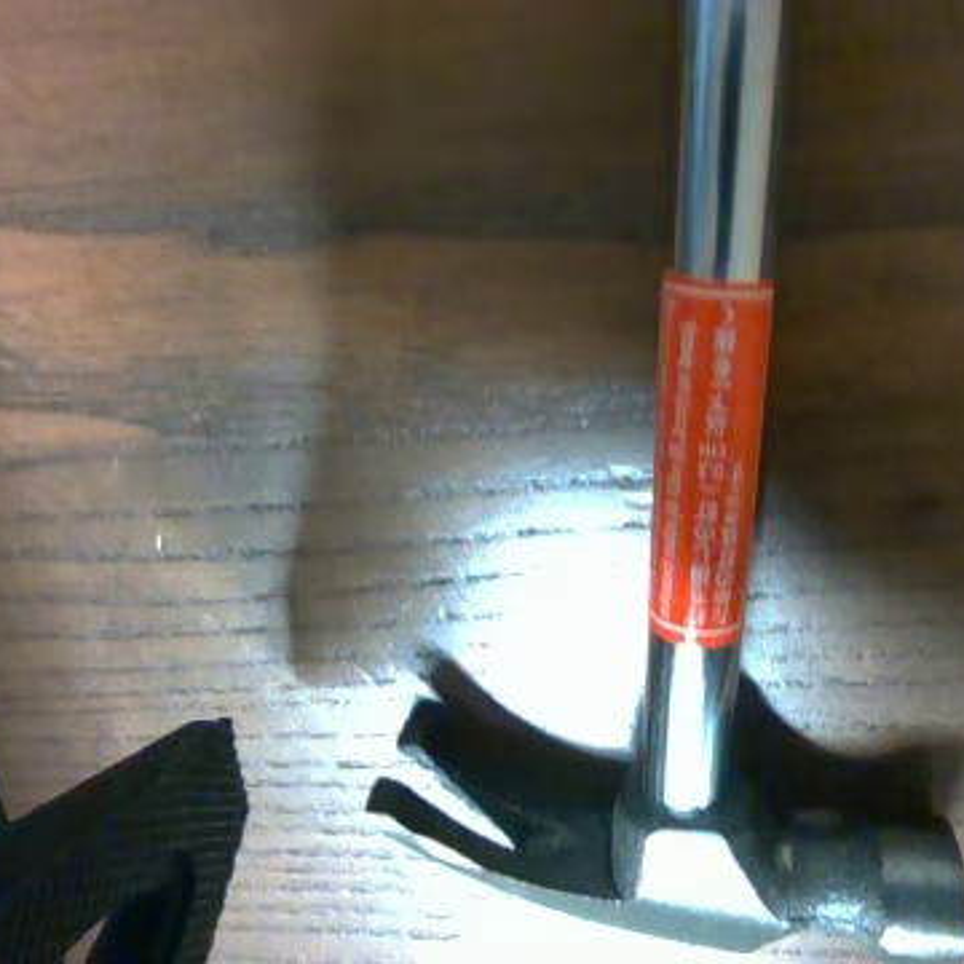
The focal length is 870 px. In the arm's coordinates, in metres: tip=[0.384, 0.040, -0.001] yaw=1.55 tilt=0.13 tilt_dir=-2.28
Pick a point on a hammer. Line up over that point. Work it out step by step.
Hammer: at (678, 844)
Where the gripper would land: (605, 769)
Error right in the image ~ 0.008 m
Error up in the image ~ -0.005 m
Image right, in the arm's axes = (cos(yaw), sin(yaw)) = (cos(1.55), sin(1.55)) = (0.021, 1.000)
Image up, in the arm's axes = (-sin(yaw), cos(yaw)) = (-1.000, 0.021)
Move = error right * image right + error up * image up = 0.008 * (0.021, 1.000) + (-0.005) * (-1.000, 0.021) = (0.005, 0.008) m
Goal = tip + move = (0.384, 0.040) + (0.005, 0.008) = (0.389, 0.048) m
Distance to move = sqrt(0.005**2 + 0.008**2) = 0.009 m
Lined up before the move (within 0.02 m)? 0.009 < 0.02, so yes
